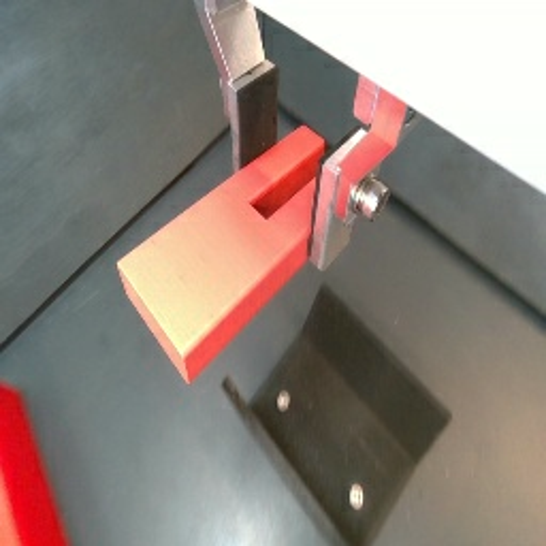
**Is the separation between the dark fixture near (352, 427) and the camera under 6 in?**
no

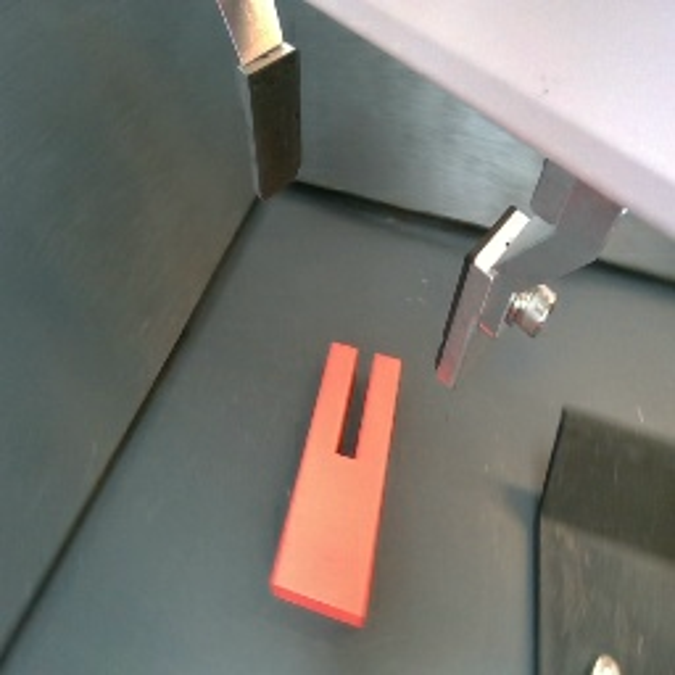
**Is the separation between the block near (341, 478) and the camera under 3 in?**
no

